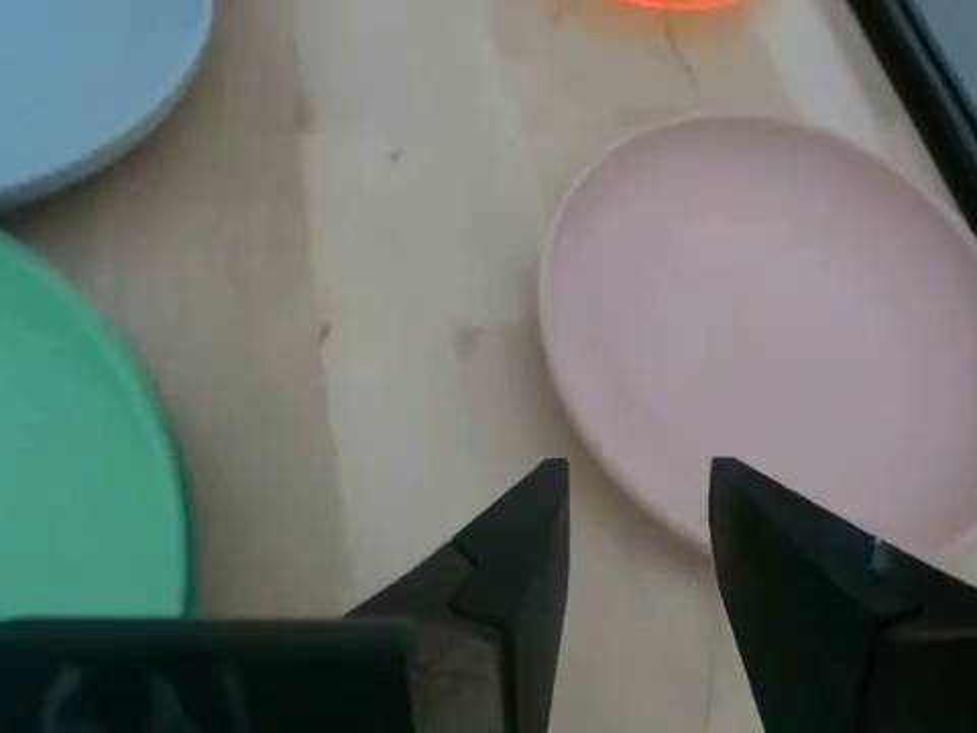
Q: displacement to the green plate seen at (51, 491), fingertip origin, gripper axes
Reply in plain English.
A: You'd move 0.146 m to the left, 0.033 m down and 0.052 m forward.
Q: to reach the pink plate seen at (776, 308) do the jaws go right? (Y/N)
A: Y
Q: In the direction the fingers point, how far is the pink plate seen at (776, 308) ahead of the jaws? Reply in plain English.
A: 0.169 m from the fingertips.
